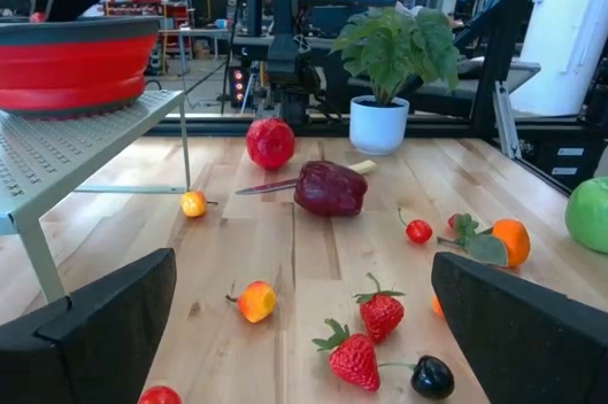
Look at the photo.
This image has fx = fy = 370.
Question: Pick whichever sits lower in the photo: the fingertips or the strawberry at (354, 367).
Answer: The strawberry at (354, 367) is lower in the photo.

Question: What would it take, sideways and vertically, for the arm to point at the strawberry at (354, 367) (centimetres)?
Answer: Shift 4.2cm to the right and 12.5cm down.

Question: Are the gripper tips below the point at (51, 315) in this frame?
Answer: No.

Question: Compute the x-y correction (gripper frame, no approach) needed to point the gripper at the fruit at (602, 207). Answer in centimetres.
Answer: Move the gripper 32.1cm to the right and 7.7cm down.

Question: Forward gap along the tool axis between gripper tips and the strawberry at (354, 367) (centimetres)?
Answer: Roughly 8.9cm ahead of the tips.

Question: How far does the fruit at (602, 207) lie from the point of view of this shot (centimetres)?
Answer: Its depth is about 36.9cm.

